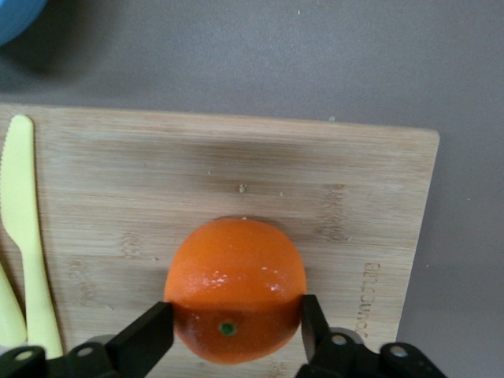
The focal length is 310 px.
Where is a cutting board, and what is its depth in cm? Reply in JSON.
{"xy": [130, 180], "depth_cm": 17.7}
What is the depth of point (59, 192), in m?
0.179
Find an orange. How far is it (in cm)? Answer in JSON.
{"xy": [235, 287], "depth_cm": 13.7}
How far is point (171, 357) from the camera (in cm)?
21.2
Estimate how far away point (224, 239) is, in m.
0.150
